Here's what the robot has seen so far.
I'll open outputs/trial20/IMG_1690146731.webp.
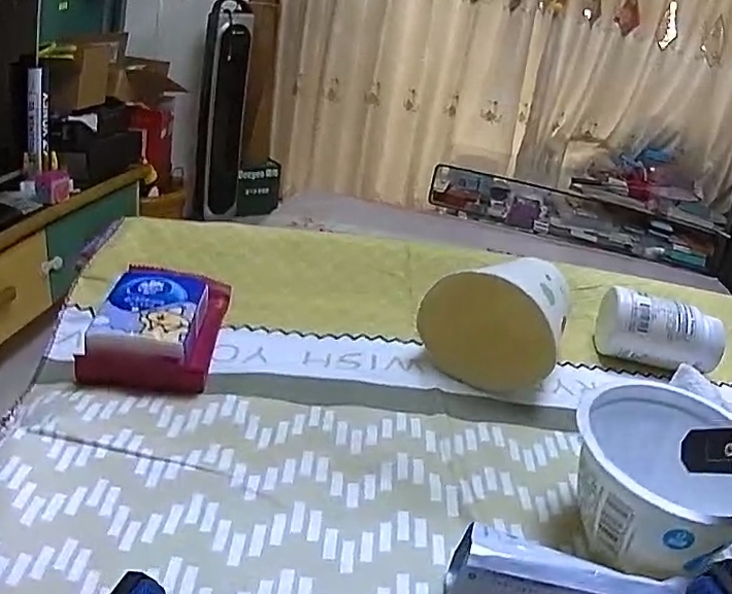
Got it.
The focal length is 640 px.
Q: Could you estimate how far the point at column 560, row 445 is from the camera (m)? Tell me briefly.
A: About 0.31 m from the camera.
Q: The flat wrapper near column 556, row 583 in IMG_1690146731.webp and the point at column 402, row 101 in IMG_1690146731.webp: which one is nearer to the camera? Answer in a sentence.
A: The flat wrapper near column 556, row 583 in IMG_1690146731.webp is closer to the camera.
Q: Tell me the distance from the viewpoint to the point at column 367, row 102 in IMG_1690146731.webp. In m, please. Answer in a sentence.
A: It's 2.86 m away.
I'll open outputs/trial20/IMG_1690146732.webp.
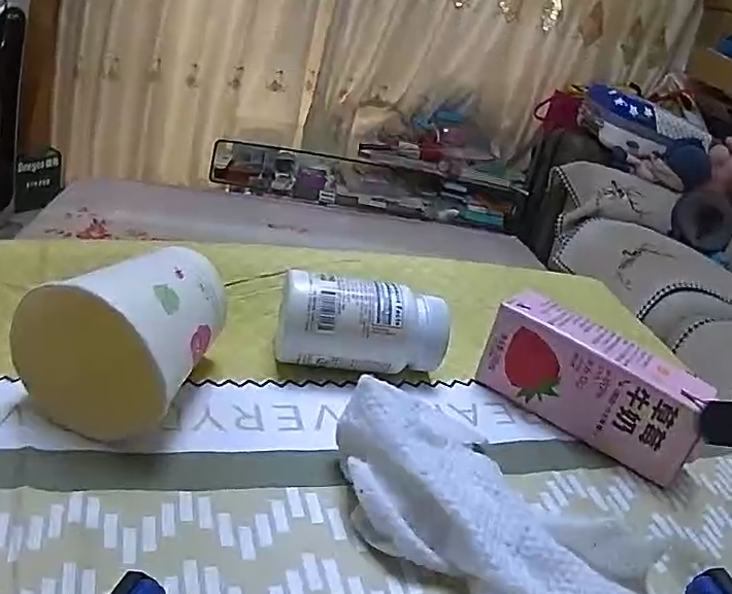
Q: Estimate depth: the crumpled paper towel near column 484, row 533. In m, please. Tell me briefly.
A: Depth: 0.20 m.
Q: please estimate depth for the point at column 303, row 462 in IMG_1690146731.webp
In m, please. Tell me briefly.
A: Looks like 0.28 m.
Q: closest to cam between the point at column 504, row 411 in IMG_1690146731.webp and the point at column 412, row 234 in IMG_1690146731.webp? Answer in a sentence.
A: The nearer one is the point at column 504, row 411 in IMG_1690146731.webp.
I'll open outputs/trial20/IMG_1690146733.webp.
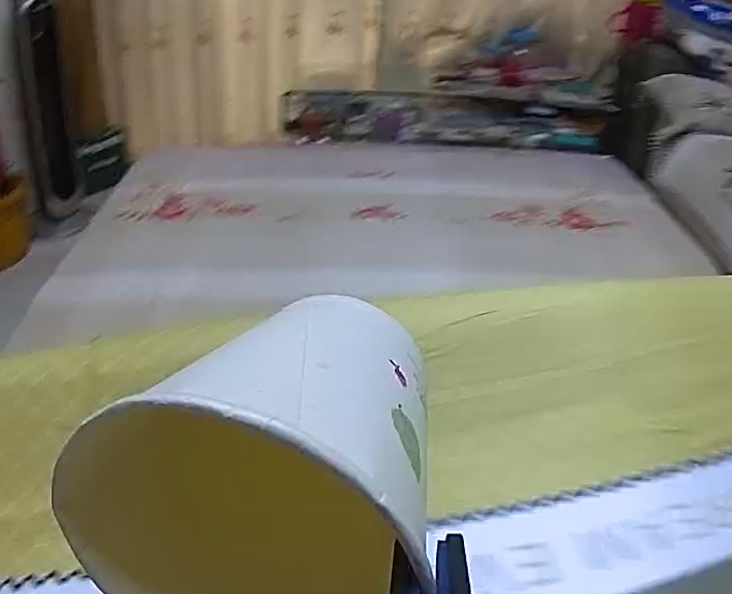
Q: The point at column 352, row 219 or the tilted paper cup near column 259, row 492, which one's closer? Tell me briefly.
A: Closer: the tilted paper cup near column 259, row 492
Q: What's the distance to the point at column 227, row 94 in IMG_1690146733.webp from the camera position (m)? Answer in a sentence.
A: I'd say 2.61 m.
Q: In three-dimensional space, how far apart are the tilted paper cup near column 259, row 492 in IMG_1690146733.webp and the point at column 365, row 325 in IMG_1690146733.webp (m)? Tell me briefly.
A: Best guess: 0.05 m.
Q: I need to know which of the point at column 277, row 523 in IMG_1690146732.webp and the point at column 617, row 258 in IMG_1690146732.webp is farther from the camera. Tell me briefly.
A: The point at column 617, row 258 in IMG_1690146732.webp, by depth.
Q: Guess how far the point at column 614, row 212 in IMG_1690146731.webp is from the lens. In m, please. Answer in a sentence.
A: The camera is 2.55 m from the point at column 614, row 212 in IMG_1690146731.webp.
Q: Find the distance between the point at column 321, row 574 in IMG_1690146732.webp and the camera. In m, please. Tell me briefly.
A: Around 0.20 m.
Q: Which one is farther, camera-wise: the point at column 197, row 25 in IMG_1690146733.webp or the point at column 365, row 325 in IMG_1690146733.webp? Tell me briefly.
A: The point at column 197, row 25 in IMG_1690146733.webp, by depth.
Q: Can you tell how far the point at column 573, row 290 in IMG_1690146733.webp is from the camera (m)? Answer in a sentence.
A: Its depth is about 0.33 m.
